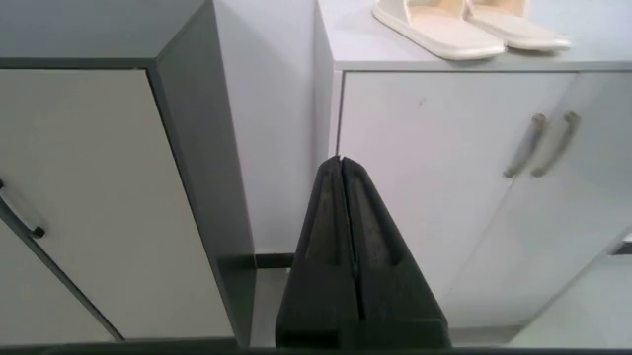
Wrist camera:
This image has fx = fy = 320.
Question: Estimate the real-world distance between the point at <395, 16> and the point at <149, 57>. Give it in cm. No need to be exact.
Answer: 19

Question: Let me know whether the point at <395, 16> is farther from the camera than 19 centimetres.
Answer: yes

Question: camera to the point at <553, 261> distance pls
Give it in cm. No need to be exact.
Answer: 41

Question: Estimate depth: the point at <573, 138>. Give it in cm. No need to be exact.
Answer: 27

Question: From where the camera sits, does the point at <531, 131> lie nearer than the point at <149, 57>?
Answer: no

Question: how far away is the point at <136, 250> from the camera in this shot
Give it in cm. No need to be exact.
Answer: 34

